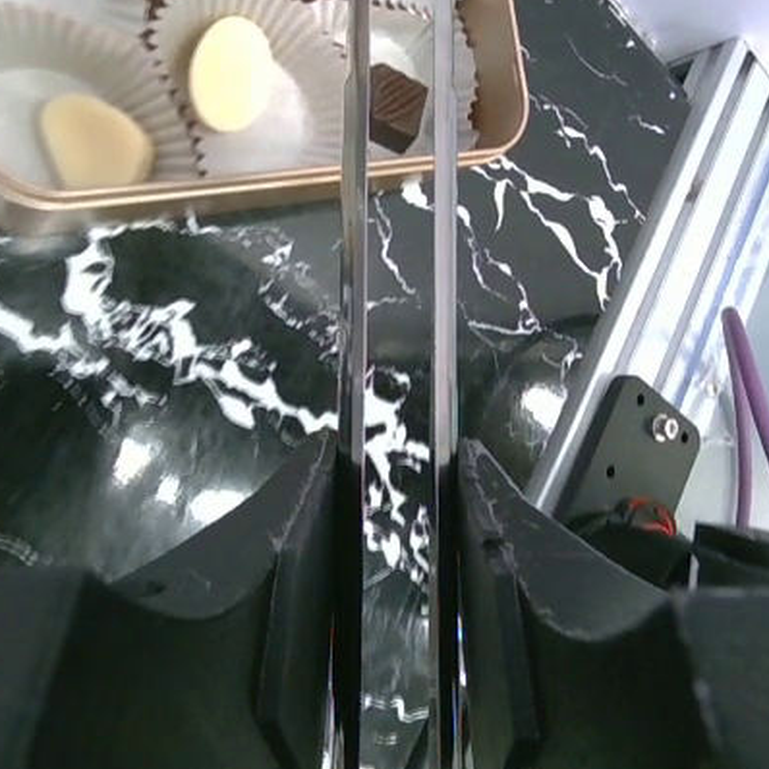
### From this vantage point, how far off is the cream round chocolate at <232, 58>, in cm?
about 25.5 cm

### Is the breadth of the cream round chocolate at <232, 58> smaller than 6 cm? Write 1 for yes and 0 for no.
1

